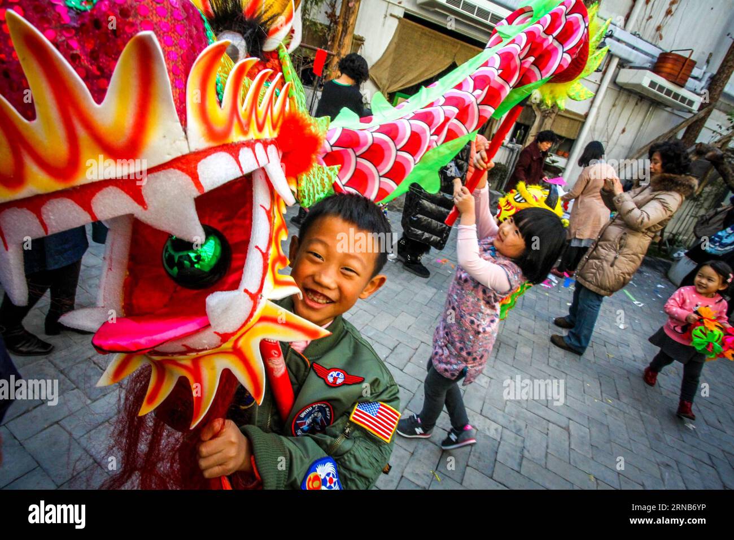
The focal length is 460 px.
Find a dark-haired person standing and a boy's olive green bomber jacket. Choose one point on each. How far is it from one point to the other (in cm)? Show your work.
Dark-haired person standing: at (625, 239), depth: about 271.9 cm
Boy's olive green bomber jacket: at (340, 400), depth: about 107.6 cm
Gap across the image: about 167.8 cm
Depth gap = 271.9 - 107.6 = 164.3 cm
Distance = sqrt(gap across the image^2 + depth gap^2) = sqrt(167.8^2 + 164.3^2) = 234.8 cm
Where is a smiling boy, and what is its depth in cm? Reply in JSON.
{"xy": [319, 371], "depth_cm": 109.9}
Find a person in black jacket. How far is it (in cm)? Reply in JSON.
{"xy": [340, 99], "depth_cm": 309.9}
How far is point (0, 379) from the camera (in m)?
0.88
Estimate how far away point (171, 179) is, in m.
0.70
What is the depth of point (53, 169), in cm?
65.8
